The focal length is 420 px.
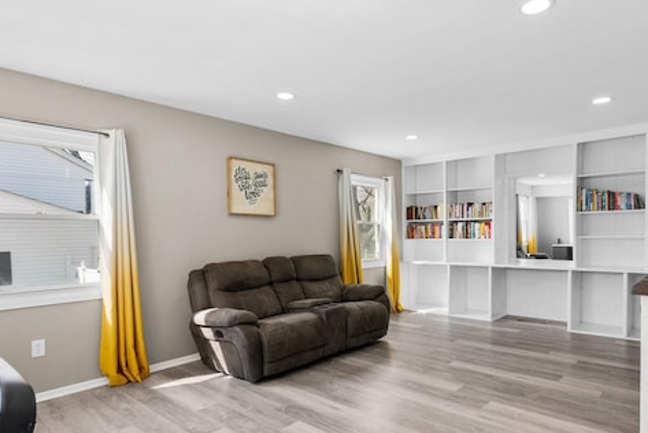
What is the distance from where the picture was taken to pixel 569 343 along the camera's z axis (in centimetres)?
429

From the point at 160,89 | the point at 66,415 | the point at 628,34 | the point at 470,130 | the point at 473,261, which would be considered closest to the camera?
the point at 628,34

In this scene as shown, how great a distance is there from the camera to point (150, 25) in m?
2.55

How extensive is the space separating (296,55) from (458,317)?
171 inches

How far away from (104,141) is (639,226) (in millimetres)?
5592

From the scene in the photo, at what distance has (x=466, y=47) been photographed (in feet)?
8.79

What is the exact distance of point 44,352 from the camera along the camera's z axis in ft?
10.9

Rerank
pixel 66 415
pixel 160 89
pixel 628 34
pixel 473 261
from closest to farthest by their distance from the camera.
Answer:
pixel 628 34, pixel 66 415, pixel 160 89, pixel 473 261

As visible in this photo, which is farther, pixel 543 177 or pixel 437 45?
pixel 543 177

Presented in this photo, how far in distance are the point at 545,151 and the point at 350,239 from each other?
2.85m

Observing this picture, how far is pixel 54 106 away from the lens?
3460 millimetres

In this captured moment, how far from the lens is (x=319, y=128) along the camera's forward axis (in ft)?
15.7

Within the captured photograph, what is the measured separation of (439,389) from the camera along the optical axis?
10.3 feet

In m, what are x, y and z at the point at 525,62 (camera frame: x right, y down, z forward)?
(1.41, -1.08, 2.87)

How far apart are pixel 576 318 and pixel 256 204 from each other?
4.11 metres

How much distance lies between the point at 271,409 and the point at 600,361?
304 centimetres

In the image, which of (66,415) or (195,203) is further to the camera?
(195,203)

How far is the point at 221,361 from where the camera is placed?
368 centimetres

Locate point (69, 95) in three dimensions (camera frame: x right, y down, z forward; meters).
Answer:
(-1.98, -0.94, 3.53)

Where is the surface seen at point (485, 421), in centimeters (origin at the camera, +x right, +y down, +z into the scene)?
(105, 133, 258)

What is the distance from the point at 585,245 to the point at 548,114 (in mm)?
1935

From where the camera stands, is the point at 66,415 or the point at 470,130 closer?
the point at 66,415

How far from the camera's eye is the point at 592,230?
492 cm
